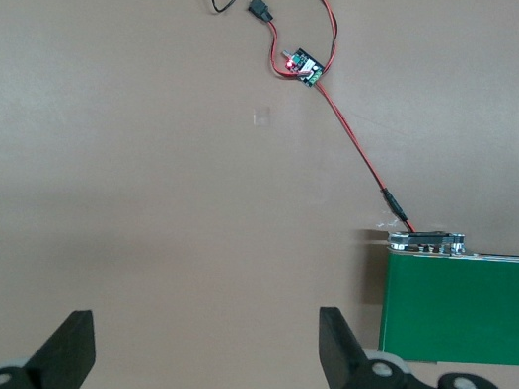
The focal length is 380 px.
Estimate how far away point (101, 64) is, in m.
0.56
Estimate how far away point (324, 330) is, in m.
0.14
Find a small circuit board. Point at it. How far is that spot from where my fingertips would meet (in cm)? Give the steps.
Where the fingertips would meet: at (209, 317), depth ≈ 16.4 cm
Small circuit board: at (301, 64), depth ≈ 56.0 cm
Ahead = object depth − fingertip depth = 56.0 − 16.4 = 39.6 cm
Right of the fingertips ≈ 11.0 cm
Down from the fingertips ≈ -22.1 cm
Total distance = √(ahead² + right² + down²) = √(39.6² + 11.0² + (-22.1)²) = 46.7 cm
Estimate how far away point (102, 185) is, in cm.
57.3
